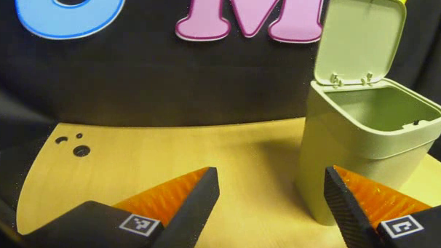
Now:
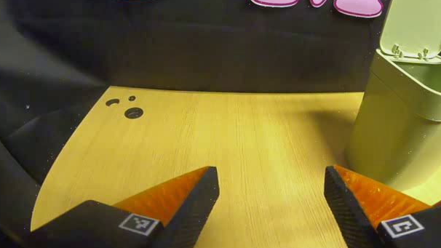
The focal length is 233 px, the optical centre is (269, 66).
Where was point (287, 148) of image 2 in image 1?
[232, 184]
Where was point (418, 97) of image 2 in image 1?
[353, 136]
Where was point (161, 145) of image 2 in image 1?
[109, 185]
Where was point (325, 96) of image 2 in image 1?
[273, 124]
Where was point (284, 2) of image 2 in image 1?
[214, 35]
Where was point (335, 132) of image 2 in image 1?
[284, 162]
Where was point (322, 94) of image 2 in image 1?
[270, 123]
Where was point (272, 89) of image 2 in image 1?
[215, 121]
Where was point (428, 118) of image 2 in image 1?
[367, 156]
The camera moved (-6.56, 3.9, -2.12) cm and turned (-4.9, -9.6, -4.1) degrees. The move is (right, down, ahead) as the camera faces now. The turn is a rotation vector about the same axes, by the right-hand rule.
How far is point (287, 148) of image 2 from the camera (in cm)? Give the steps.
Same point in image 1: (232, 184)
Lens distortion: too large to triangulate
Depth ≈ 51.3 cm
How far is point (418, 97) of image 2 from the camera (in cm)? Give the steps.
Same point in image 1: (353, 136)
Lens distortion: too large to triangulate
Depth ≈ 28.6 cm
